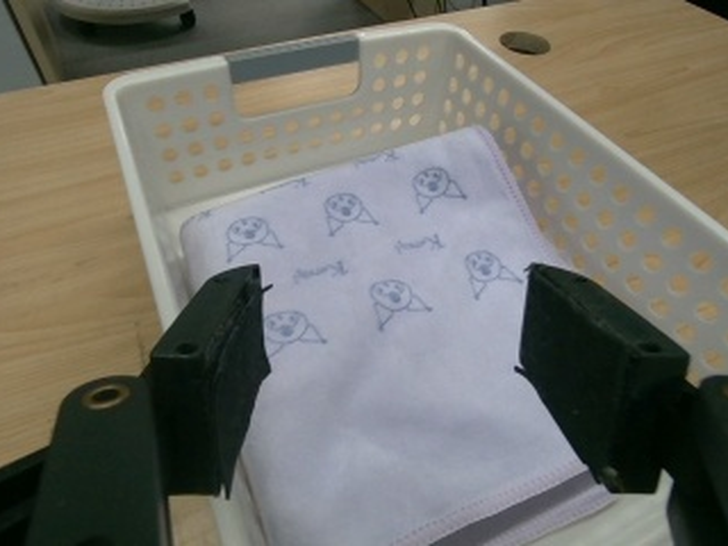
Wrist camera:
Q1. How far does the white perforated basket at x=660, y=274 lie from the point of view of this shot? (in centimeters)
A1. 22.4 cm.

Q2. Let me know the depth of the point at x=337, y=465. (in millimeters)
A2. 178 mm.

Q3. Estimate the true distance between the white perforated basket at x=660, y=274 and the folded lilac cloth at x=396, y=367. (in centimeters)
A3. 12.6 cm.

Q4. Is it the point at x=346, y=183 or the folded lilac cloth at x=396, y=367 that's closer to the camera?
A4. The folded lilac cloth at x=396, y=367.

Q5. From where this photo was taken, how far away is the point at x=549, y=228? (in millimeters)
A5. 278 mm.

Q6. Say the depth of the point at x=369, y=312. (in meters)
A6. 0.225 m.

